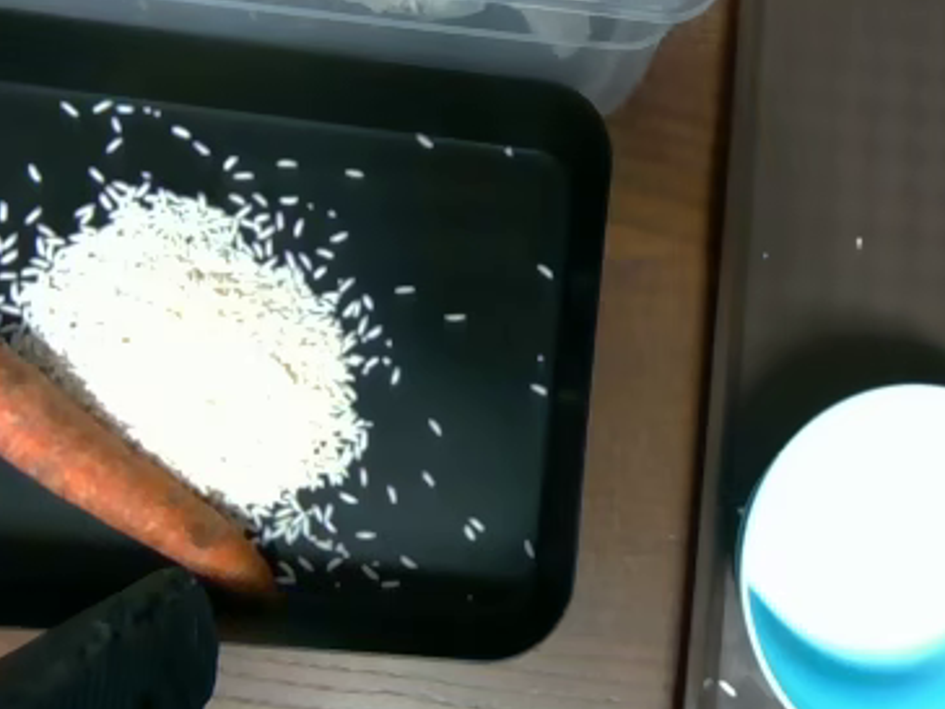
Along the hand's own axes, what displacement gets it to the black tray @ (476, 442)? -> 38 mm left, 100 mm down, 177 mm forward
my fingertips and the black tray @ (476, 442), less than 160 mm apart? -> No
